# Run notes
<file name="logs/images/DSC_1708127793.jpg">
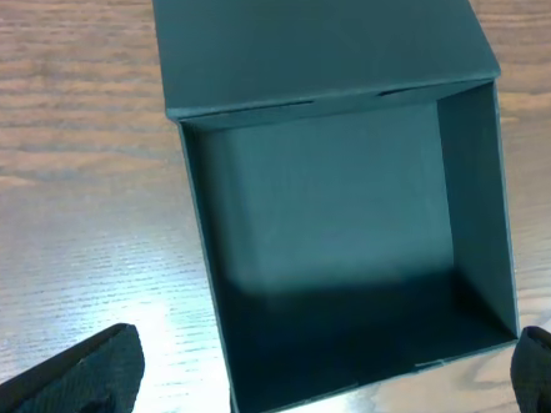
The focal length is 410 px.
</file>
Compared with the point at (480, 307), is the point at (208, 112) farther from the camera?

no

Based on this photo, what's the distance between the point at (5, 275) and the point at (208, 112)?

0.194 m

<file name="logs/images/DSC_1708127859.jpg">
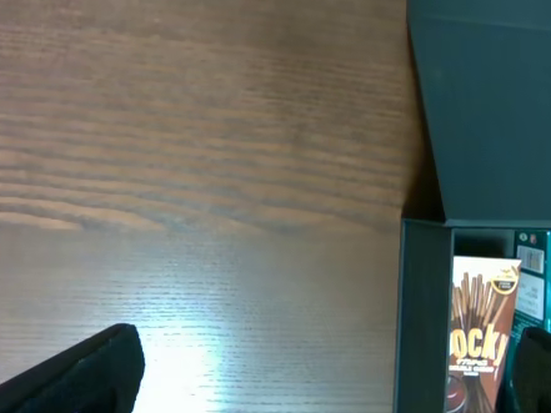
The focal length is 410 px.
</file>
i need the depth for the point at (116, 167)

0.311 m

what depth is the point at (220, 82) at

0.312 m

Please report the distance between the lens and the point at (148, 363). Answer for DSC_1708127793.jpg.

0.316 m

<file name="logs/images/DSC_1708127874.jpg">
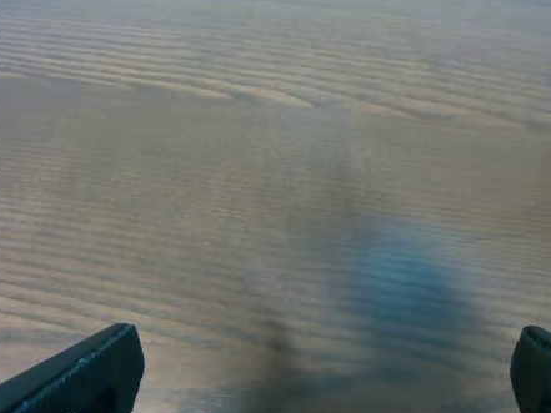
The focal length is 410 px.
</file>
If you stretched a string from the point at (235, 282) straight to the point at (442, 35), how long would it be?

0.293 m

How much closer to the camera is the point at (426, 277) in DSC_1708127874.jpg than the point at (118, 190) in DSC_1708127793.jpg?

0.084 m

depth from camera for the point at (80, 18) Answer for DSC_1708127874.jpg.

0.377 m

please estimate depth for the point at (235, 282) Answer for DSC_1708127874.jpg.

0.221 m

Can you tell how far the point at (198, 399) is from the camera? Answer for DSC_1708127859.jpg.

0.321 m

